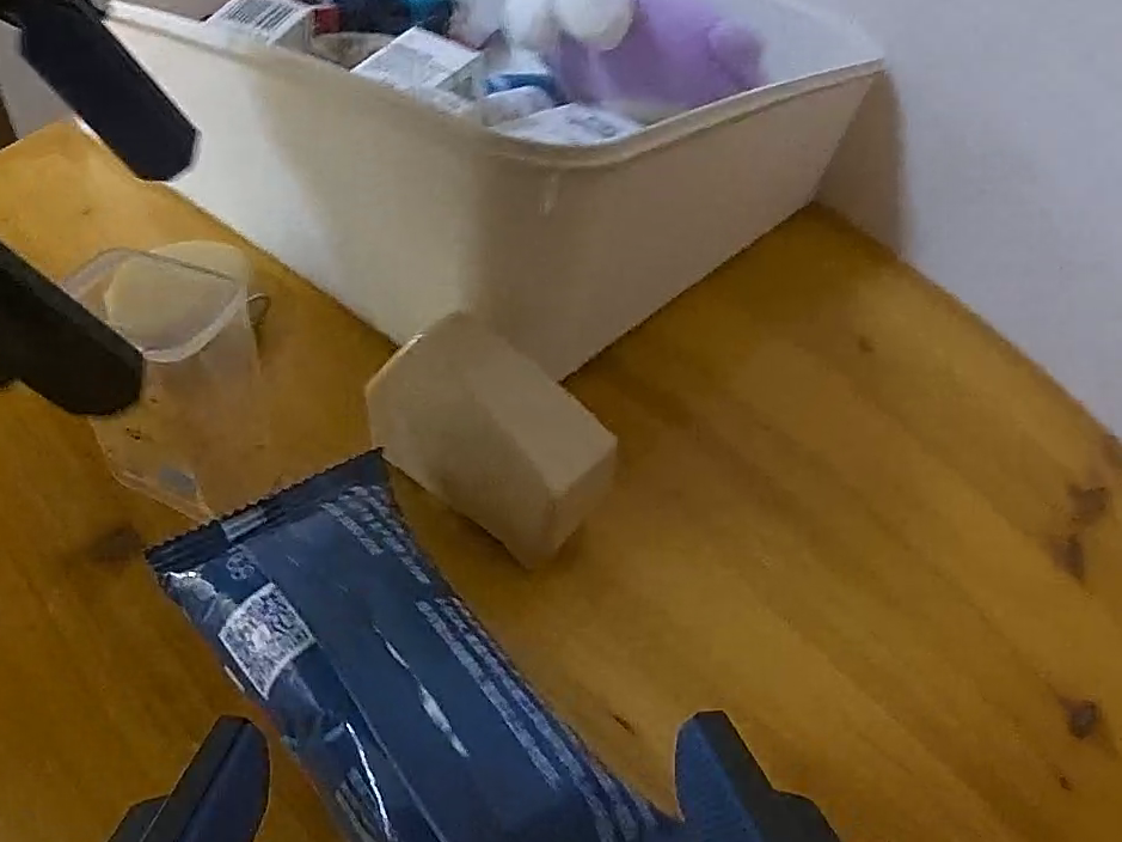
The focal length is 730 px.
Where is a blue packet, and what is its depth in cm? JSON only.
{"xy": [393, 717], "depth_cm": 13.1}
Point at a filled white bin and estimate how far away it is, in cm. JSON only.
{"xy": [526, 215], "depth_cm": 14.8}
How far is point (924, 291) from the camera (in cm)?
26.1
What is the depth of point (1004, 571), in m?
0.179
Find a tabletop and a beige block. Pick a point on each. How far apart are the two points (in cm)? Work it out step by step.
Tabletop: pixel (882, 551), depth ≈ 18.0 cm
Beige block: pixel (490, 435), depth ≈ 16.0 cm
Gap in the image plane ≈ 11.4 cm
Depth gap = 18.0 − 16.0 = 2.0 cm
Total distance = √(gap in the image plane² + depth gap²) = √(11.4² + 2.0²) = 11.6 cm
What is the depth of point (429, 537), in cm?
17.8
